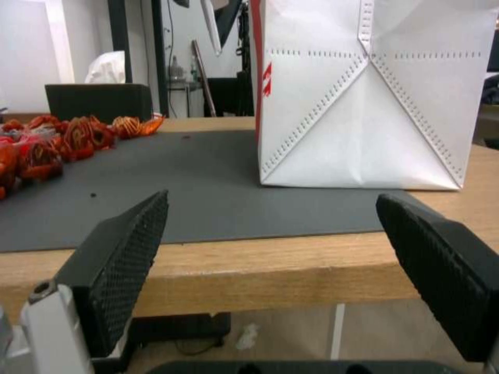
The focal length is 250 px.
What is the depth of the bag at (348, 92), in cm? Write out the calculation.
Physical span ≈ 19.0 cm
Opposite edges: (261, 91), (480, 95)
Span in the image = √((480 − 261)² + (95 − 91)²) = 219 px
Depth = focal length × physical span ÷ span in the image = 250 × 19.0 ÷ 219 = 21.7 cm
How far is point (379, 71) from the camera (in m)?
0.225
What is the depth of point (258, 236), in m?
0.177
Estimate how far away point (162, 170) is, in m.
0.314
